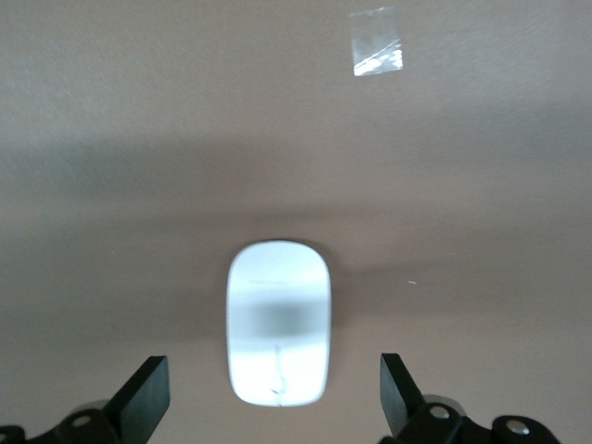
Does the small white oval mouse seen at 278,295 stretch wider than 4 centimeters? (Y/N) Y
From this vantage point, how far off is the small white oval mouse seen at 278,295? 20.6 centimeters
